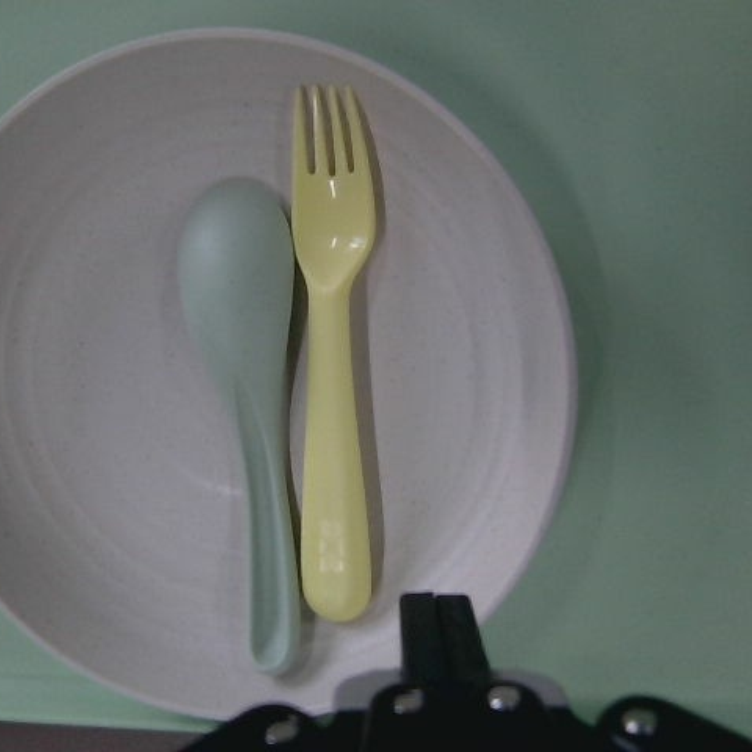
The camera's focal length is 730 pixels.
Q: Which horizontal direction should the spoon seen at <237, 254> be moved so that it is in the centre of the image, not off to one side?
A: Right
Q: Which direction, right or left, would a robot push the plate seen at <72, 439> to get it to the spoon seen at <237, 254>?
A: Right
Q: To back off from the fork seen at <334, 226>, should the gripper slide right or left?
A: Right
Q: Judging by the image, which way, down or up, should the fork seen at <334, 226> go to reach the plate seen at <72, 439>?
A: Down
